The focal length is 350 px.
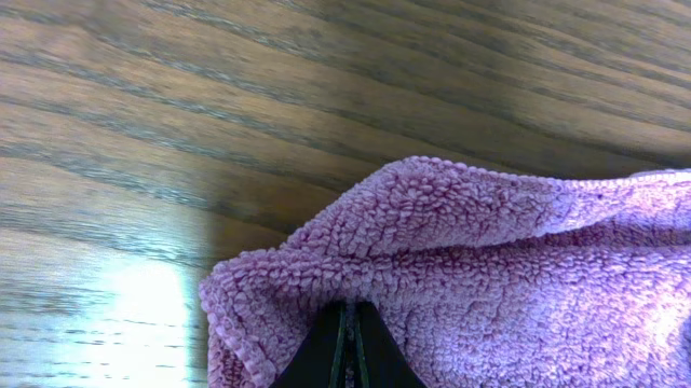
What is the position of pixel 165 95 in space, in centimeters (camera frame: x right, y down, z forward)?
(-4.6, -2.5, 8.7)

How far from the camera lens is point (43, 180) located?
0.274 ft

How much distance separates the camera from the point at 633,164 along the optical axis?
0.12m

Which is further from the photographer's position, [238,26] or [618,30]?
[618,30]

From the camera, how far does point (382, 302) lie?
9.3cm

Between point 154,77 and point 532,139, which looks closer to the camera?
point 154,77

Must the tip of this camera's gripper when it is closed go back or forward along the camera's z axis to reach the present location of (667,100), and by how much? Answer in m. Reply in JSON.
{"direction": "forward", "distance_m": 0.020}

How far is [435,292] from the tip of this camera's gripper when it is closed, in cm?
2.6

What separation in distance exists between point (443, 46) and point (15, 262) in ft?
0.41

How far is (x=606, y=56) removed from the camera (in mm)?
110

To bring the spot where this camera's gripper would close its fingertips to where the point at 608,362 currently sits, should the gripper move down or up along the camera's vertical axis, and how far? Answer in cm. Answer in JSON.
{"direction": "down", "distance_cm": 1.9}

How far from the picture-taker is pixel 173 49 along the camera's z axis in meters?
0.09

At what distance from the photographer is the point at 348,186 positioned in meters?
0.10

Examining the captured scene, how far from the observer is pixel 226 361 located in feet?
0.29

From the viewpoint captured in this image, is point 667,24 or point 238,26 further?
point 667,24

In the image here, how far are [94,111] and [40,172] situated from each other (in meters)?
0.02

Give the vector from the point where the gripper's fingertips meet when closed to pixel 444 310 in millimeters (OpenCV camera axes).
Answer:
(27, -2, 1)

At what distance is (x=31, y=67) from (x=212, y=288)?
6.7cm

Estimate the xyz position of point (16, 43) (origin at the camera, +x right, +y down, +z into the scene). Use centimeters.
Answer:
(-7.7, -3.5, 8.1)

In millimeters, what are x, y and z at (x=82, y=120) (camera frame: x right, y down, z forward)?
(-65, -18, 84)

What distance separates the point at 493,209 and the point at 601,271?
4.2 cm

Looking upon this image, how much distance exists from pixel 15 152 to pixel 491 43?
0.418 ft

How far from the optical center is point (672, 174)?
0.10 meters

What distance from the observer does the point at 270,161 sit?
9.3 centimetres

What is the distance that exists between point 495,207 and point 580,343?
0.05 metres
